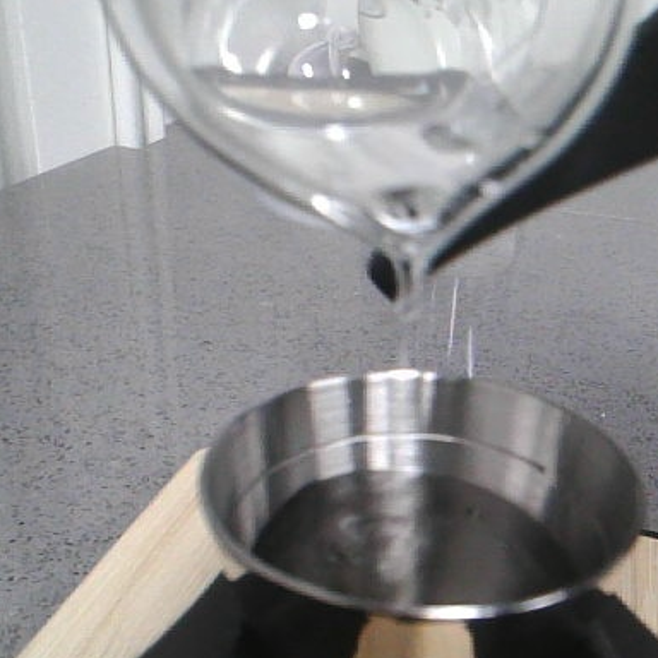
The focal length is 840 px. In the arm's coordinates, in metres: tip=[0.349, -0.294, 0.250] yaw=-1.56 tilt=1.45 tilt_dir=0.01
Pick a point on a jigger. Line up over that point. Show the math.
Jigger: at (418, 521)
Going straight down, the gripper lands at: (407, 599)
Gap right in the picture ~ 0.001 m
Gap up in the picture ~ 0.000 m
Picture right, in the arm's axes = (cos(yaw), sin(yaw)) = (cos(-1.56), sin(-1.56)) = (0.011, -1.000)
Picture up, in the arm's axes = (-sin(yaw), cos(yaw)) = (1.000, 0.011)
Move = gap right * picture right + gap up * picture up = 0.001 * (0.011, -1.000) + 0.000 * (1.000, 0.011) = (0.000, -0.001) m
Target = tip + move = (0.349, -0.294) + (0.000, -0.001) = (0.349, -0.295) m
Length of the move = sqrt(0.000**2 + (-0.001)**2) = 0.001 m
Already lined up (within 0.02 m)? 0.001 < 0.02, so yes
